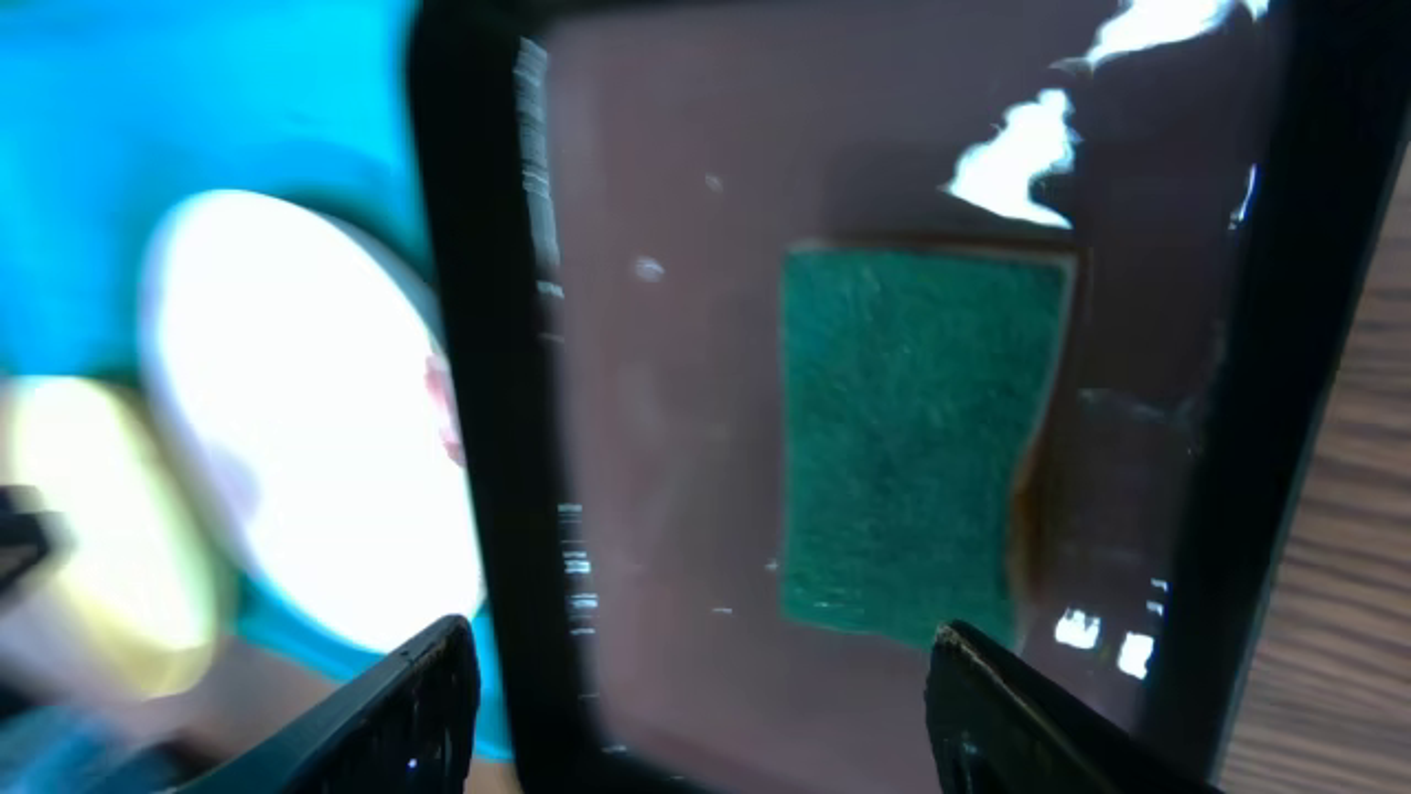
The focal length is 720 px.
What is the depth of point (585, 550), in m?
0.245
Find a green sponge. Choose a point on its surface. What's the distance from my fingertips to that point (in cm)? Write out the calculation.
Where the fingertips would meet: pixel (697, 657), depth ≈ 9.5 cm
Green sponge: pixel (916, 442), depth ≈ 15.4 cm
Ahead = object depth - fingertip depth = 15.4 - 9.5 = 5.9 cm
Right of the fingertips ≈ 4.7 cm
Down from the fingertips ≈ -2.5 cm
Total distance = √(ahead² + right² + down²) = √(5.9² + 4.7² + (-2.5)²) = 7.9 cm
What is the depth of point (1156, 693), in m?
0.168
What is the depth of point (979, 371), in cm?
14.0
